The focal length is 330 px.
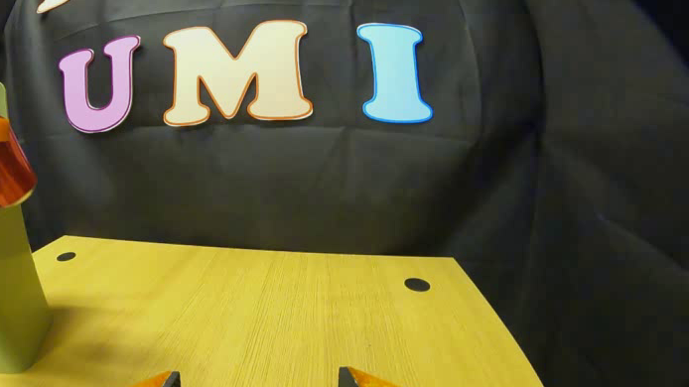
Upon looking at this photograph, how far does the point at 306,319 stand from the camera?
44.2cm

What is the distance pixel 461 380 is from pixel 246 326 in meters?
0.305

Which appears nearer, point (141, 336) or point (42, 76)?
point (141, 336)

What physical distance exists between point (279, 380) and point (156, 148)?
0.632m

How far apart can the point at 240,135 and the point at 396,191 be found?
14.22 inches

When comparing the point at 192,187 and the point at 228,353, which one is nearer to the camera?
the point at 228,353

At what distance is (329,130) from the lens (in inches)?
27.06

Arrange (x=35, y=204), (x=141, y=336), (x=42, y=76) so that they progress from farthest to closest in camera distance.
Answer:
(x=35, y=204)
(x=42, y=76)
(x=141, y=336)

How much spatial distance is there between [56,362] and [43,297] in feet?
0.434

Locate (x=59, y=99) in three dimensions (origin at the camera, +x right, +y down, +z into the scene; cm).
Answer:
(-69.8, -34.3, 59.0)

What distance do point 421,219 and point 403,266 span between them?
13.7cm

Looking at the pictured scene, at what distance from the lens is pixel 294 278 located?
0.575 metres

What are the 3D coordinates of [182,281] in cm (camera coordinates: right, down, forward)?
(-28.6, 17.2, 51.0)

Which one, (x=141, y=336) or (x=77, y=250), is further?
(x=77, y=250)

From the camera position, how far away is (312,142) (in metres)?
0.690

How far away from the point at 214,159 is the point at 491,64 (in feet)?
2.315

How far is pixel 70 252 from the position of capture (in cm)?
56.8

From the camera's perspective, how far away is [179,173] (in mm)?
682

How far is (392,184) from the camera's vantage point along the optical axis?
71.9 cm

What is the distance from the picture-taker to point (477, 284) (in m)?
0.793

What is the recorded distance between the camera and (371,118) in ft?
2.252

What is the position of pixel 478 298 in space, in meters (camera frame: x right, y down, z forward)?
(0.256, 0.195, 0.540)

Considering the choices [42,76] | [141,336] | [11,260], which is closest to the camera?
[11,260]
